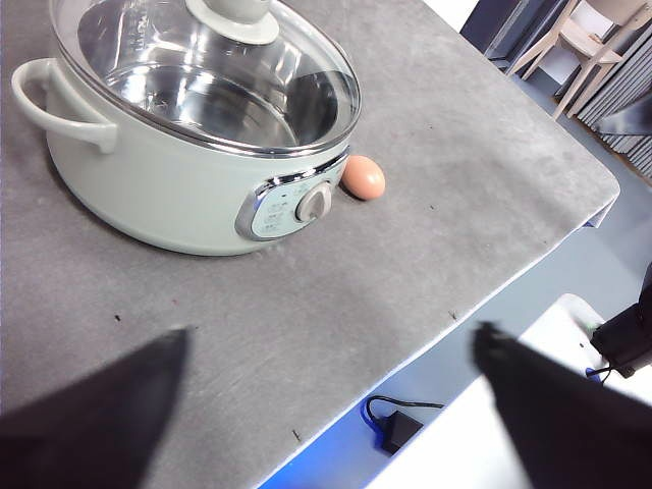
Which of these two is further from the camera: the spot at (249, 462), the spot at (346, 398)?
spot at (346, 398)

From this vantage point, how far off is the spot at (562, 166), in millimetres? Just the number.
824

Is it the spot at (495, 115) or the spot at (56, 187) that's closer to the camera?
spot at (56, 187)

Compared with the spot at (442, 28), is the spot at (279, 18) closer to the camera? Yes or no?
Yes

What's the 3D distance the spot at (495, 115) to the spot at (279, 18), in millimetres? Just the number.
545

